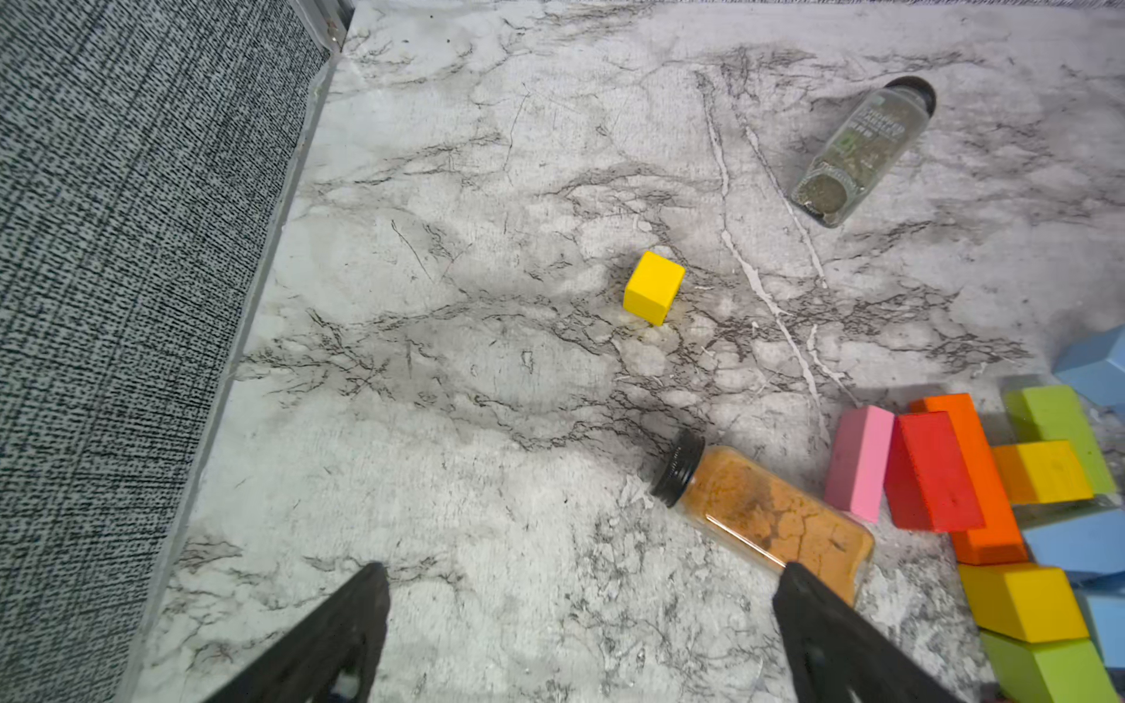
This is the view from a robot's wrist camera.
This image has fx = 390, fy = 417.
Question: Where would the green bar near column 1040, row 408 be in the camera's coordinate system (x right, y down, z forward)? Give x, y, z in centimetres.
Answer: (27.6, 2.8, 23.2)

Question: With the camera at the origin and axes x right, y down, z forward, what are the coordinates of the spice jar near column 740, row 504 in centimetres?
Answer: (8.4, 6.9, 20.0)

